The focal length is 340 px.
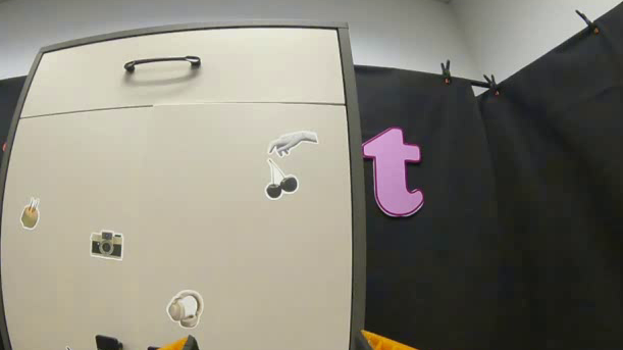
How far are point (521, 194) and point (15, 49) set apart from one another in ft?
9.96

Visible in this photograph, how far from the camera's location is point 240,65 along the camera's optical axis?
0.47m

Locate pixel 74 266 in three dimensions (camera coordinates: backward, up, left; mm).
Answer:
(-345, -144, 322)

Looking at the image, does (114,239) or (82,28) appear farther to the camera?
(82,28)

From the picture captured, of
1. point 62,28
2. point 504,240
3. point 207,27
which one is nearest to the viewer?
point 207,27

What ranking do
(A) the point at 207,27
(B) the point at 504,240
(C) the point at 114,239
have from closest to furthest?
(C) the point at 114,239 → (A) the point at 207,27 → (B) the point at 504,240

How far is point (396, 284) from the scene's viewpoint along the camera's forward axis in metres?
0.91

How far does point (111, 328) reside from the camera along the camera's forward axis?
32.8cm

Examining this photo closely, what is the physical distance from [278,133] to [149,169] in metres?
0.19

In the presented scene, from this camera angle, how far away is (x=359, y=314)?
1.278 feet

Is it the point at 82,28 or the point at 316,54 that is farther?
the point at 82,28

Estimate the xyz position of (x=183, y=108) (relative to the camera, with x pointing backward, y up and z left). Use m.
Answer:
(-0.435, 0.110, 0.183)

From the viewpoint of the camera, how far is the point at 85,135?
0.40 m

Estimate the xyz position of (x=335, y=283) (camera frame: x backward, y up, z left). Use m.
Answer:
(-0.395, -0.156, -0.034)

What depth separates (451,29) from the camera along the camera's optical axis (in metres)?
2.27

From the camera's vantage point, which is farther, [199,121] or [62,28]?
[62,28]

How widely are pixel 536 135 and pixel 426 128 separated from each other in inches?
16.19

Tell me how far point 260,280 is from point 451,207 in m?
0.81

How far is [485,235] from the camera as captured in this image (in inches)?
38.12

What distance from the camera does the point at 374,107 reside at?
1103 mm

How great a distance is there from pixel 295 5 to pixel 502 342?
2496 mm

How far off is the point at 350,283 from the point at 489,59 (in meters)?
2.18

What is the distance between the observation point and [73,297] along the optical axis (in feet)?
1.09
